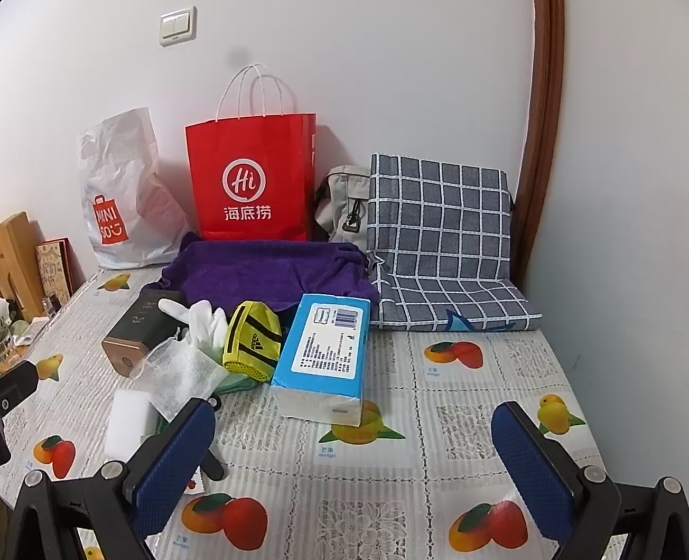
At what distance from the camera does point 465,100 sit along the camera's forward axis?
0.593 meters

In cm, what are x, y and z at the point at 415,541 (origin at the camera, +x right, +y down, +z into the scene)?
(6.0, 22.3, 20.9)

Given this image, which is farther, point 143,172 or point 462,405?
point 143,172

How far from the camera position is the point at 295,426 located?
12.53 inches

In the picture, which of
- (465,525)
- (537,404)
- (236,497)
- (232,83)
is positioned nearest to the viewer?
(465,525)

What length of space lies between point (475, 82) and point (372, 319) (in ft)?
1.834

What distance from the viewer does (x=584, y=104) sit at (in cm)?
44.2

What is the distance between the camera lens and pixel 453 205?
545 millimetres

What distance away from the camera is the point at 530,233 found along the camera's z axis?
2.235 ft

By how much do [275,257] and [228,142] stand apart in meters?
0.238

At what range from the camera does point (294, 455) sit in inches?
11.26

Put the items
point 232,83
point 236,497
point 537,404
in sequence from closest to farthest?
point 236,497 < point 537,404 < point 232,83

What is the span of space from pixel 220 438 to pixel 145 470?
27.6 centimetres

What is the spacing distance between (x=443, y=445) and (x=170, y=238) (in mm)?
601

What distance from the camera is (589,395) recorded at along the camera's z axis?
441 mm

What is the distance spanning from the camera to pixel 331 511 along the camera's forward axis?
23.7 centimetres

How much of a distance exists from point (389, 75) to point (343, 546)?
753mm

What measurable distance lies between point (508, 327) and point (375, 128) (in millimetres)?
471

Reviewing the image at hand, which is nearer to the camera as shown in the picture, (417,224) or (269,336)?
(269,336)

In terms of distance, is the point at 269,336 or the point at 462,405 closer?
the point at 462,405

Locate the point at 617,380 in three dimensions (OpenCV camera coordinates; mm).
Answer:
(450, 154, 376)

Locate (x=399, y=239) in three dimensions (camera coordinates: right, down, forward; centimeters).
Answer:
(9.2, -6.8, 54.0)

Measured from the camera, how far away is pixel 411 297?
495mm
